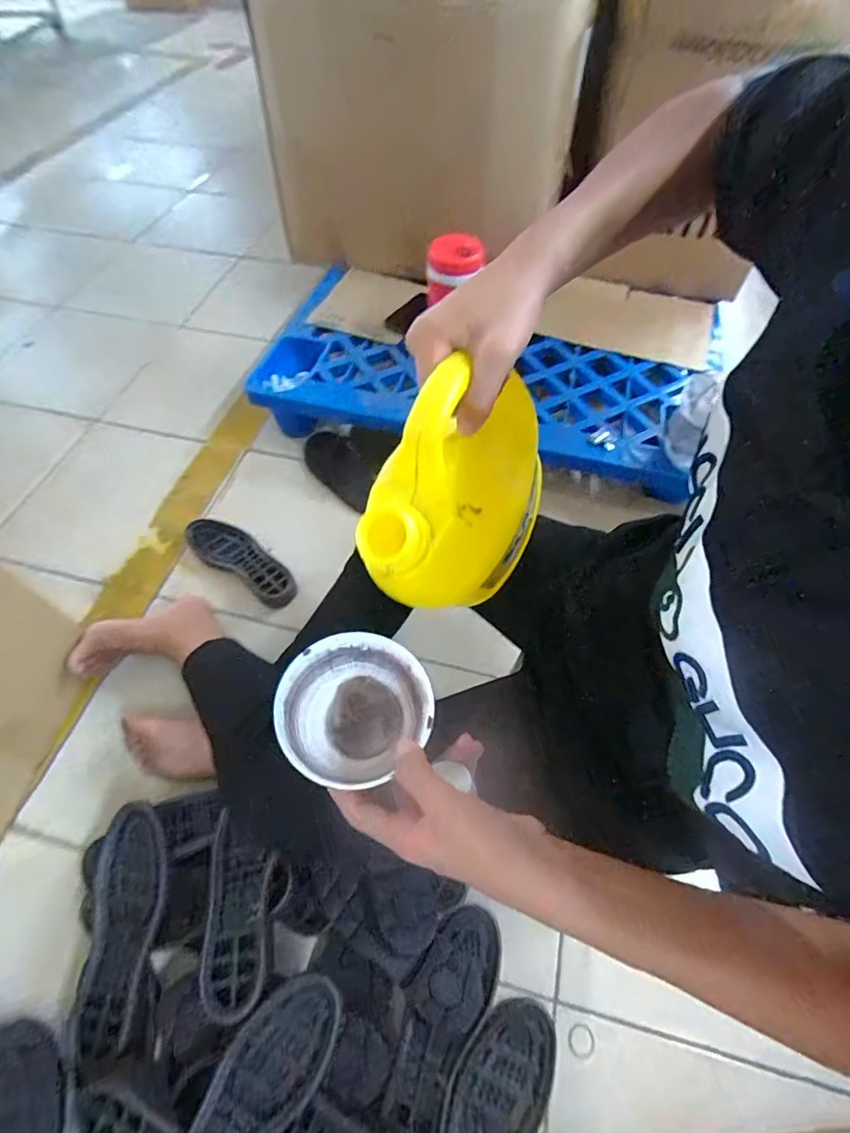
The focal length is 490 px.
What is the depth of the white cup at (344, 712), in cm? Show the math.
Endpoints: (273, 712), (434, 712)
True span: about 12.4 cm
Span in the image = 434 - 273 = 161 px
Distance = focal length * true span / span in the image = 490 * 12.4 / 161 = 37.7 cm
